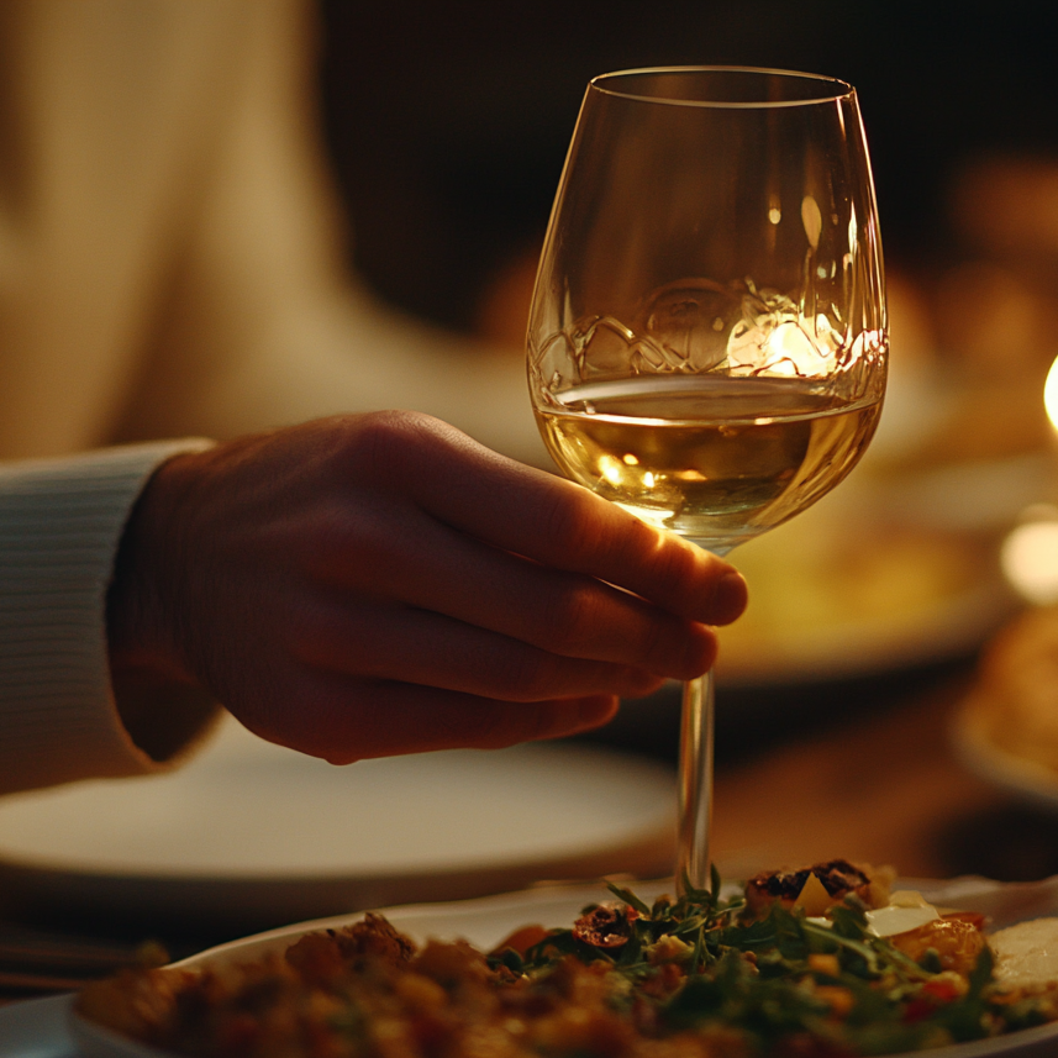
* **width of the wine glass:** 3.0 inches
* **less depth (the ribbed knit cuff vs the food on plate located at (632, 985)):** the food on plate
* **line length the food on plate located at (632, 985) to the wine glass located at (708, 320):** 5.8 inches
